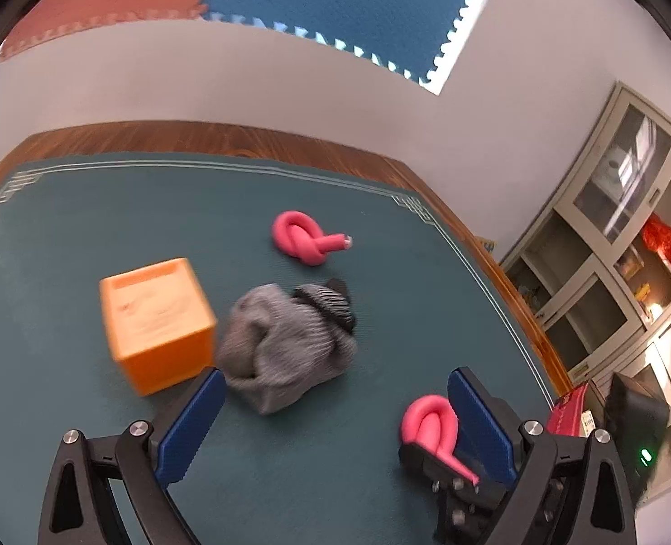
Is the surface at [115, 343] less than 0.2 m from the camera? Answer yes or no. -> yes
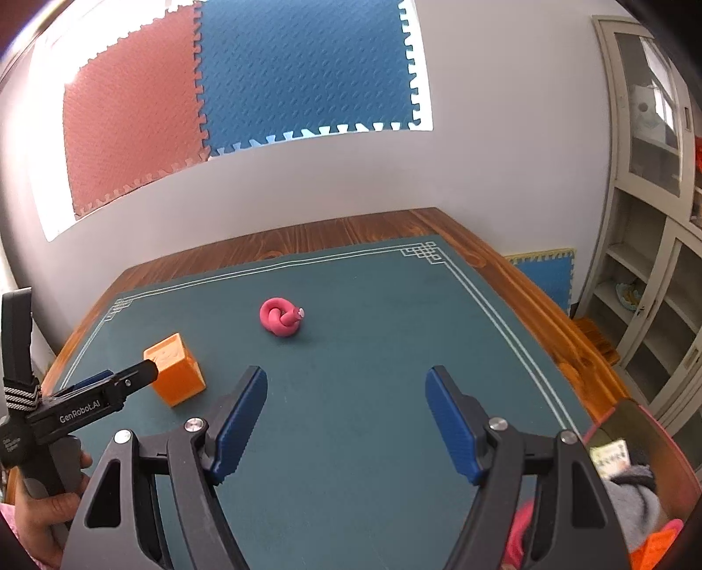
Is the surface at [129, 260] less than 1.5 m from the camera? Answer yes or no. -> yes
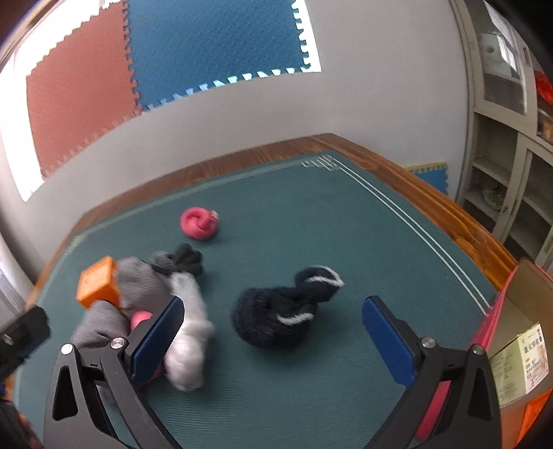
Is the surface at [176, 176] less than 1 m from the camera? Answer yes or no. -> yes
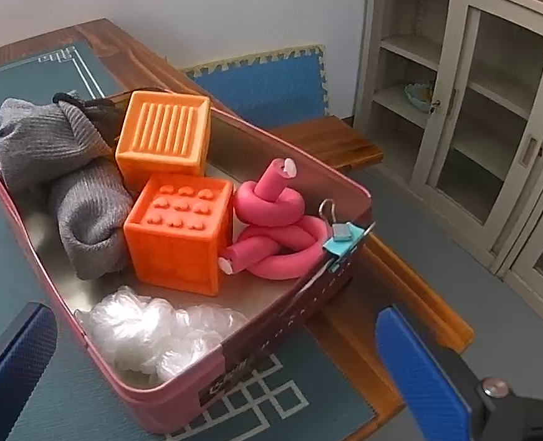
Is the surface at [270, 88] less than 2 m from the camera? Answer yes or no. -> yes
